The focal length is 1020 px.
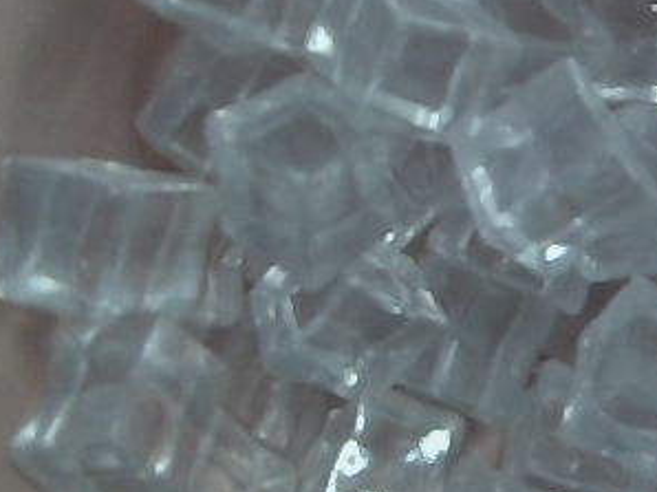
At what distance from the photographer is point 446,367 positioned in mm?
169

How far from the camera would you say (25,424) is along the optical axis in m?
0.158

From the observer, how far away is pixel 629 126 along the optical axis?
0.532 ft

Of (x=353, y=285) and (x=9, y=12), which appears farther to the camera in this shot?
(x=353, y=285)

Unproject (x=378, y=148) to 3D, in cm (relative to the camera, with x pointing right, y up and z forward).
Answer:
(0.7, 1.5, 15.5)

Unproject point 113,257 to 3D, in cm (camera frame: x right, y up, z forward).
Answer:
(-3.1, -0.1, 15.4)

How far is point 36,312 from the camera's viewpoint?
0.513 feet

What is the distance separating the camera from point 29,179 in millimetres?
147

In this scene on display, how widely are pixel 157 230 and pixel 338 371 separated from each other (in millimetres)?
37

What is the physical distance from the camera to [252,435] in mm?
171

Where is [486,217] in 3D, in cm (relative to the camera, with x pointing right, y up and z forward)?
(2.4, 0.4, 15.7)

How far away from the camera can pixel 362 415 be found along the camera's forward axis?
16.9 centimetres

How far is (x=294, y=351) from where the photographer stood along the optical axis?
166mm

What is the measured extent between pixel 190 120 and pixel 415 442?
63 millimetres

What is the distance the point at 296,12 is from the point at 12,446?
0.243 ft

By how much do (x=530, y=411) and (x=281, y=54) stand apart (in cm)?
7.1

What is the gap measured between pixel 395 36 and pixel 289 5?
0.017 m

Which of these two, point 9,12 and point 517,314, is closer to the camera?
point 9,12

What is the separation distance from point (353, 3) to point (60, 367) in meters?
0.068

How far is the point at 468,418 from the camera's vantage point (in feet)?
0.559
